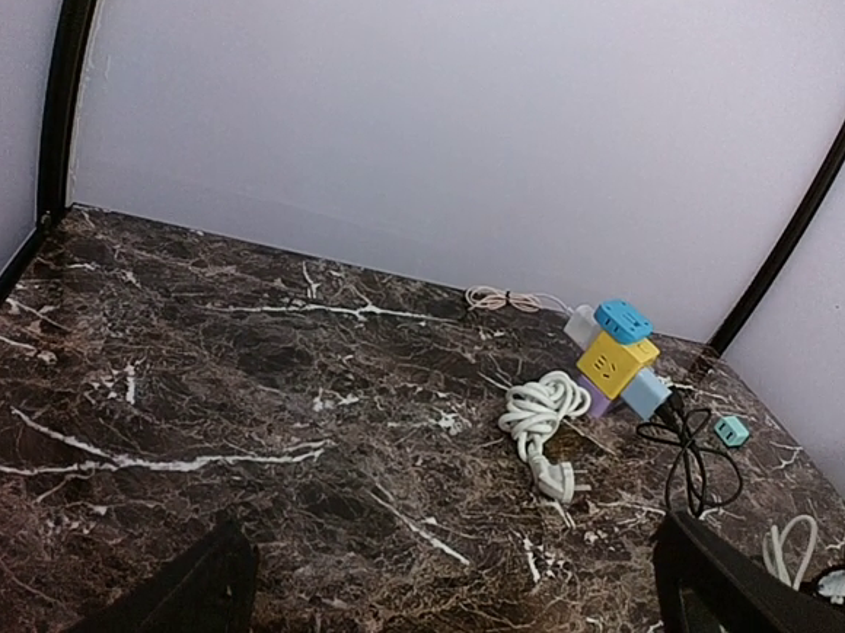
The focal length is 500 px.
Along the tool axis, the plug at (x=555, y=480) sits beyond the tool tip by 8.7 in.
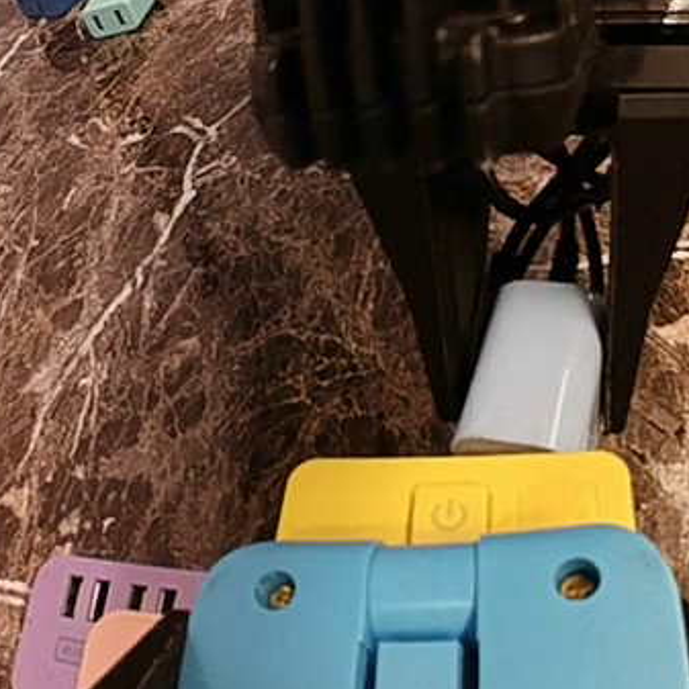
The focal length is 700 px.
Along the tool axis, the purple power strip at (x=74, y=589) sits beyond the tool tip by 3.0 in.
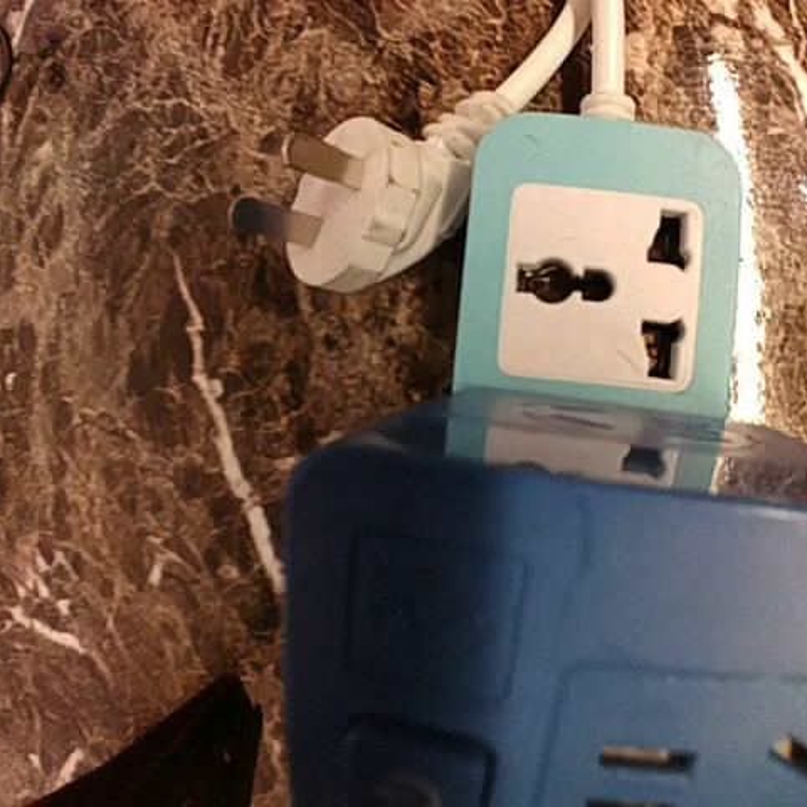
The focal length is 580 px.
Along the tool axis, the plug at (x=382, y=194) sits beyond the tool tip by 1.6 in.
